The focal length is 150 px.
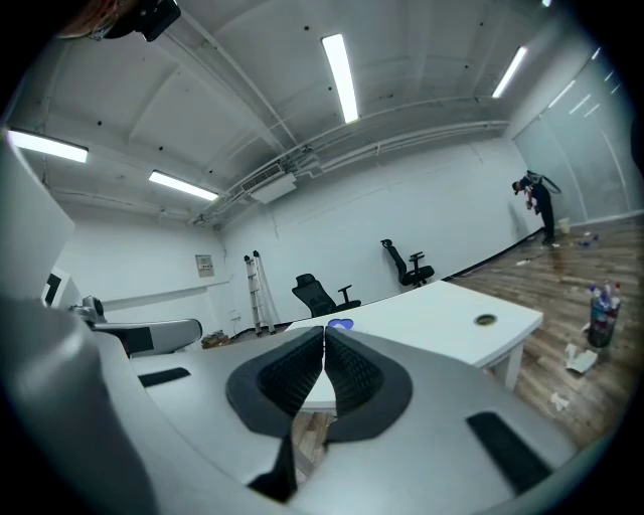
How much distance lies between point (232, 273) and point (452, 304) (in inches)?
173.02

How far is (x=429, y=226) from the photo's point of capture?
2.493 meters

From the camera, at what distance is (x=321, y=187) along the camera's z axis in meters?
3.108

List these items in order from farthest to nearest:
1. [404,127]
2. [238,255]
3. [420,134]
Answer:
[238,255] → [404,127] → [420,134]

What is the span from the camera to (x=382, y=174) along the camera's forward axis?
274.9cm

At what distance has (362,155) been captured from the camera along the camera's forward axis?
2422mm

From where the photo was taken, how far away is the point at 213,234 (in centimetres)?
365.4

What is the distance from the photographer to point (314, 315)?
1922mm

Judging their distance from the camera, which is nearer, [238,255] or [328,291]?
[328,291]

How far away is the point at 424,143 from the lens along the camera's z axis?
2482 mm

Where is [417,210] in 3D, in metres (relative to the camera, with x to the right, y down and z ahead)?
(1.778, -0.830, 2.559)

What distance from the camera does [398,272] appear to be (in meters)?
2.386

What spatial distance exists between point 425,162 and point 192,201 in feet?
16.417

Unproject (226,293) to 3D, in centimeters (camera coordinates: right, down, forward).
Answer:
(-252.3, 101.8, 355.6)

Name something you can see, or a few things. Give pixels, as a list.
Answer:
- purple lid [342,325]

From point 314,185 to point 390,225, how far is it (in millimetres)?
1810

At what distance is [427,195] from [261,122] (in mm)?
3135

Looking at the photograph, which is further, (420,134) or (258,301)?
(258,301)
